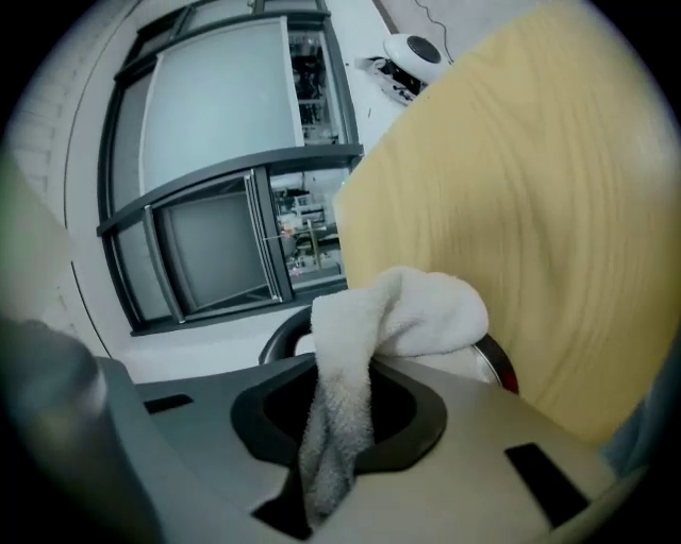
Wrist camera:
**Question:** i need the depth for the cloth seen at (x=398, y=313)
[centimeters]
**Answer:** 10.4

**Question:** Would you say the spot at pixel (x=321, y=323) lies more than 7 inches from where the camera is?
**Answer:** Nope.

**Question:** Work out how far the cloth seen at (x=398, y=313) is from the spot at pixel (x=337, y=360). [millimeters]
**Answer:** 50

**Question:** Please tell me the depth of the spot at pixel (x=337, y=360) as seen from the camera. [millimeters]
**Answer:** 83

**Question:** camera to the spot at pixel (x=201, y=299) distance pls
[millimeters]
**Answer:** 1030

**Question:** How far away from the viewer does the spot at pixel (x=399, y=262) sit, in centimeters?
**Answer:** 23.3

